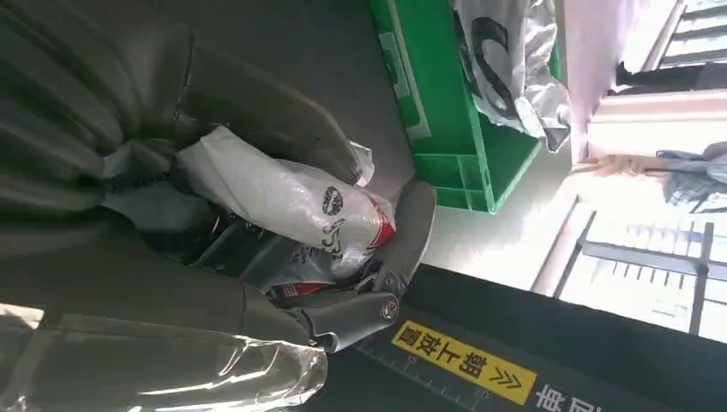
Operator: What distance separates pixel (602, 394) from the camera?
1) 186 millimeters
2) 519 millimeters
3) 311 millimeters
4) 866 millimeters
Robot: 1)
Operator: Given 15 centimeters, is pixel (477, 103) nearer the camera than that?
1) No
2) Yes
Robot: 1)
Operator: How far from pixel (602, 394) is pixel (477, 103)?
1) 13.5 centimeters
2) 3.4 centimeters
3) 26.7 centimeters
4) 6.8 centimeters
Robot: 3)
